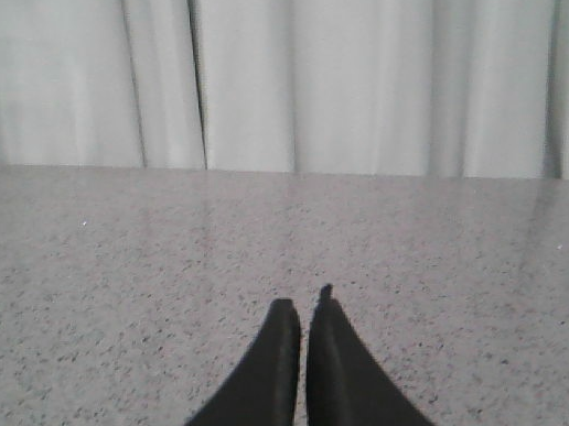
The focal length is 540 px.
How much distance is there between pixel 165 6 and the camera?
0.56m

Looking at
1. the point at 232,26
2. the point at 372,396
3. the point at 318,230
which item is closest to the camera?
the point at 372,396

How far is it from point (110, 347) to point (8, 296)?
0.339ft

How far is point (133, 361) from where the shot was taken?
307 millimetres

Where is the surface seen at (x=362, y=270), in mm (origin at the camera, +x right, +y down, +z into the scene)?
(58, 42, 403)

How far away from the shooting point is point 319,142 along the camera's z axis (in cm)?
64.5

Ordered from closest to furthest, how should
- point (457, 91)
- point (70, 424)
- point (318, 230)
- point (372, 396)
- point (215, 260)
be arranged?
point (372, 396), point (70, 424), point (215, 260), point (318, 230), point (457, 91)

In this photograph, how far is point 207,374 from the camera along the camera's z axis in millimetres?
295

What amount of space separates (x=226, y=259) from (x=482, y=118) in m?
0.35

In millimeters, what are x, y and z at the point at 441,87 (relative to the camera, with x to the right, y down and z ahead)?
(180, -144, 610)

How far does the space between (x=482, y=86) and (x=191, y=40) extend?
320 millimetres

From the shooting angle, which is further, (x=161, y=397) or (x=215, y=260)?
(x=215, y=260)

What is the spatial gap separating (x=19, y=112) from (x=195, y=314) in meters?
0.41

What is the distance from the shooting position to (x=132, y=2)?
57.2 centimetres

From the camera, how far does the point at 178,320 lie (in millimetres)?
344

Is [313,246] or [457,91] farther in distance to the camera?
[457,91]

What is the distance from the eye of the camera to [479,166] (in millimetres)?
618

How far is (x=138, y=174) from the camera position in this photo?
62.2 cm

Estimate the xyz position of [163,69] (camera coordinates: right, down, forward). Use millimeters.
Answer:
(-130, -155, 588)

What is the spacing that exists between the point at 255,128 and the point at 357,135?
0.12 metres

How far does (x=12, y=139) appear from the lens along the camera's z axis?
644mm

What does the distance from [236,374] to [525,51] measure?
1.947ft
